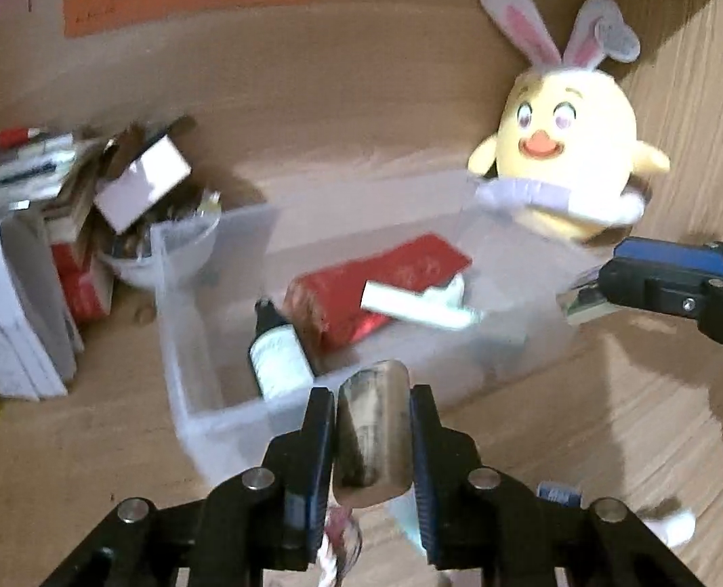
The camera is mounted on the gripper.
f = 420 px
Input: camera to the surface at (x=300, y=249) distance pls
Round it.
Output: The depth is 31 cm.
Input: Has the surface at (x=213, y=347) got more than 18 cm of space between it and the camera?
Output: Yes.
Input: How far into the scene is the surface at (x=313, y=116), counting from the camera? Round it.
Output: Roughly 36 cm.
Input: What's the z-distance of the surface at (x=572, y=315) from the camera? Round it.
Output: Roughly 16 cm.
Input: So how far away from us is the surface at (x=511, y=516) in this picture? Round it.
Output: Roughly 6 cm from the viewpoint.
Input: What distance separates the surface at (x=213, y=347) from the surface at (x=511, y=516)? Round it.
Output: 25 cm
